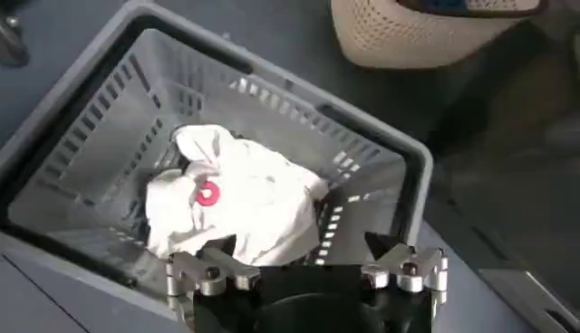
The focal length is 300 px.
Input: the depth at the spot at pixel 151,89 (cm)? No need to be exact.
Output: 45 cm
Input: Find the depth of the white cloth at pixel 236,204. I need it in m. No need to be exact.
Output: 0.51 m
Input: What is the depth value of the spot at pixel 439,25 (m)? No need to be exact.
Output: 0.50 m
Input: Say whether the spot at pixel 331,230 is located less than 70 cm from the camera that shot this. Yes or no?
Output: Yes
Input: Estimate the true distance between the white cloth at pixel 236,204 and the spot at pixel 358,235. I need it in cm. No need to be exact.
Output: 21 cm
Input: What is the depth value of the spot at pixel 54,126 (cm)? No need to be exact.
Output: 31 cm
